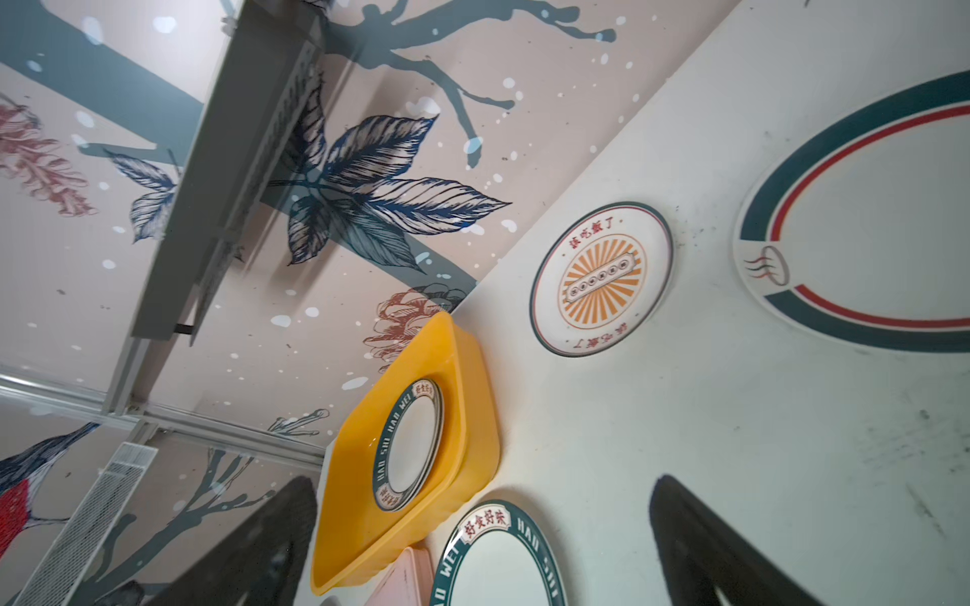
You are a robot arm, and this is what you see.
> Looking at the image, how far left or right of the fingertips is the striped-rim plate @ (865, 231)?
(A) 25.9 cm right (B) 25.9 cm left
(A) 25.9 cm right
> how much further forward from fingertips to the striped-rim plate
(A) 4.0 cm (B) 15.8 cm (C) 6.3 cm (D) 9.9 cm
(B) 15.8 cm
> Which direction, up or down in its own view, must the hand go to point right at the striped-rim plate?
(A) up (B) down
(A) up
